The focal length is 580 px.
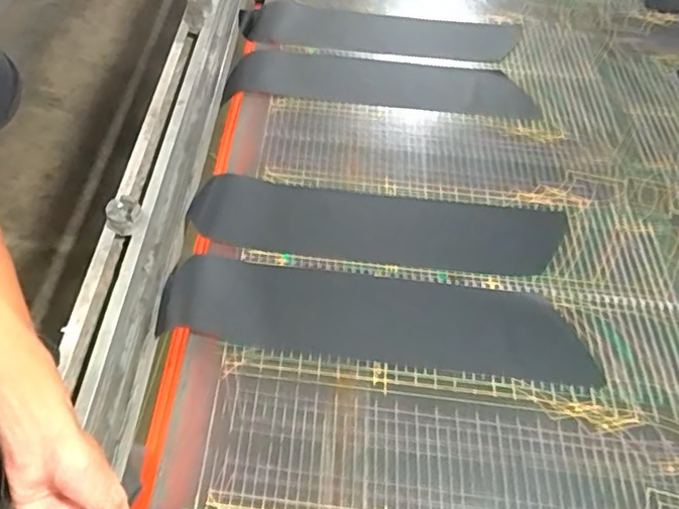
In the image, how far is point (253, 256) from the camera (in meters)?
0.684

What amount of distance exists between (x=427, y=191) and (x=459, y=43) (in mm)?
351

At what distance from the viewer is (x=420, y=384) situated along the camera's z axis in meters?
0.627

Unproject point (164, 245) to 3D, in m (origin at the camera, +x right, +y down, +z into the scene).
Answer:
(-0.207, -0.011, 0.672)

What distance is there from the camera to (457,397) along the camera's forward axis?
2.053ft

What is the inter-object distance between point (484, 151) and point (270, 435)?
1.609 feet

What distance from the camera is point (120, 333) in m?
0.603

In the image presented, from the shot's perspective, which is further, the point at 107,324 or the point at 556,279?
the point at 556,279

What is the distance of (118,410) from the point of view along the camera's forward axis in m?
0.570

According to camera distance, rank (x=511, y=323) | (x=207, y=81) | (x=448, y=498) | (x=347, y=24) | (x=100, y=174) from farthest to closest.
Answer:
(x=100, y=174) > (x=347, y=24) > (x=207, y=81) > (x=511, y=323) > (x=448, y=498)

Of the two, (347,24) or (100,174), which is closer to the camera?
(347,24)

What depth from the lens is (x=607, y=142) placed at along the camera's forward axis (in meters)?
0.861

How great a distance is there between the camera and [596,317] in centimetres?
69.6

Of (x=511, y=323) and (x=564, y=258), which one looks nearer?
(x=511, y=323)

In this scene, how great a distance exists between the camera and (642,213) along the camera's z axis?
79.5cm

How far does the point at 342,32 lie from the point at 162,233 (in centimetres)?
48.6

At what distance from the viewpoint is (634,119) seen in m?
0.917

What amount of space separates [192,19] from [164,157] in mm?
284

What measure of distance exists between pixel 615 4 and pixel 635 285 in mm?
653

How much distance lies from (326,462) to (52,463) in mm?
246

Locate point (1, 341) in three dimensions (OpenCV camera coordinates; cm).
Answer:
(-24.0, 6.2, 39.8)

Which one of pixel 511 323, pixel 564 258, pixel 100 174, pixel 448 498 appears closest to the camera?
pixel 448 498

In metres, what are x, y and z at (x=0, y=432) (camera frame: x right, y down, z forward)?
(-0.245, 0.128, 0.410)
